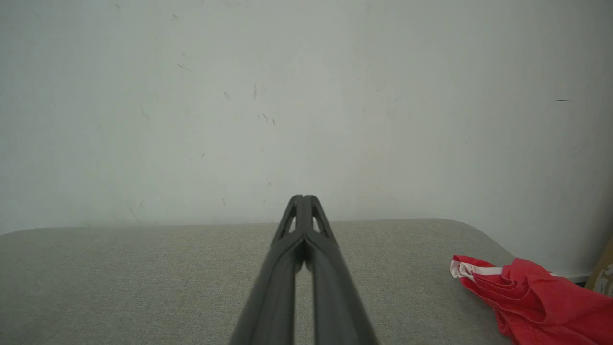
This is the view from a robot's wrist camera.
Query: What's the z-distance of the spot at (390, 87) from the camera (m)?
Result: 0.502 m
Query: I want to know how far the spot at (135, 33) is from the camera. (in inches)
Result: 18.3 in
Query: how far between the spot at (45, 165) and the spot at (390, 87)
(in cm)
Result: 88.0 cm
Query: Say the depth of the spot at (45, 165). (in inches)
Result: 23.3 in
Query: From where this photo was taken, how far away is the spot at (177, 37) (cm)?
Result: 46.6 cm
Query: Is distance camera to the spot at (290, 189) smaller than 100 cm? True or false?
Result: true
